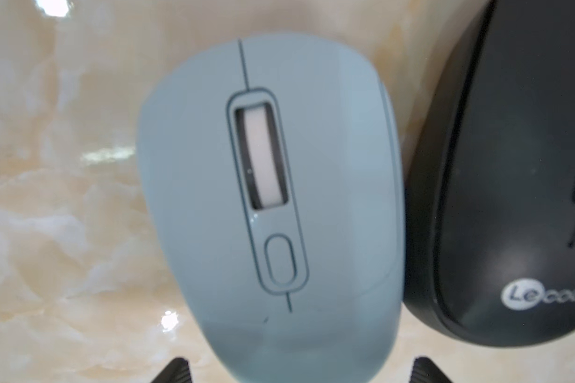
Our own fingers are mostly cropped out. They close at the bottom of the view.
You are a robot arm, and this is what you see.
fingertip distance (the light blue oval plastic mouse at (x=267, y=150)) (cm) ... 7
